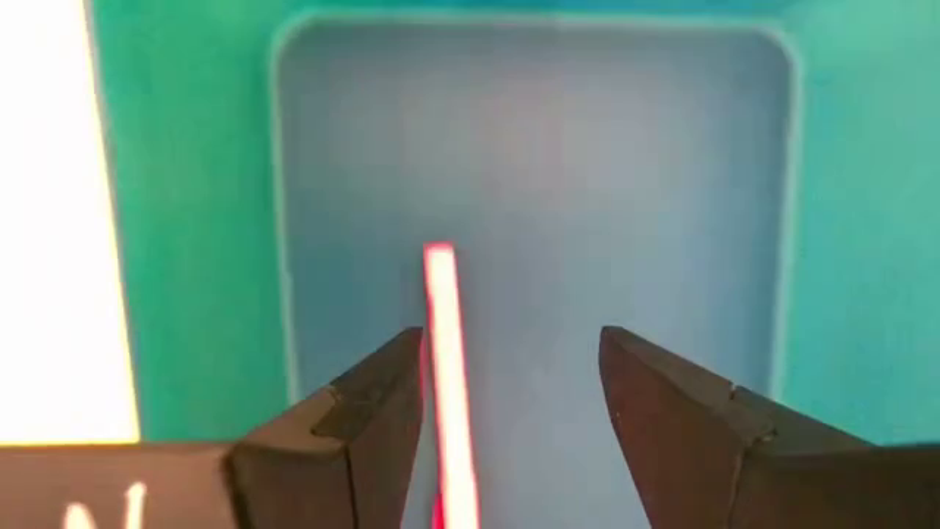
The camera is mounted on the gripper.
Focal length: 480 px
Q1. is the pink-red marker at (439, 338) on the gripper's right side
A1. No.

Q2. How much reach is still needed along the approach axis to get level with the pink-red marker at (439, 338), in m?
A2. 0.035 m.

